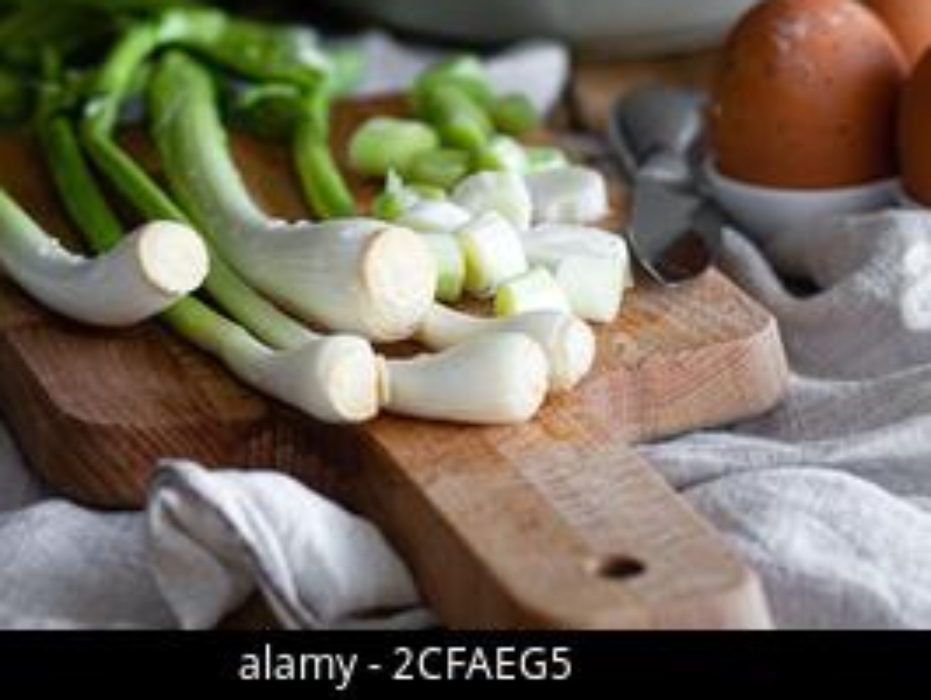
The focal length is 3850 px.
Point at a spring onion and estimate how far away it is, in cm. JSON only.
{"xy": [232, 344], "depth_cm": 82.4}
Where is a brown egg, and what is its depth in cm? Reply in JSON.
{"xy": [806, 92], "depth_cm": 89.3}
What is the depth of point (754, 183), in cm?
90.3
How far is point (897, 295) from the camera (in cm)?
85.6
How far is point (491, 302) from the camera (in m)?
0.84
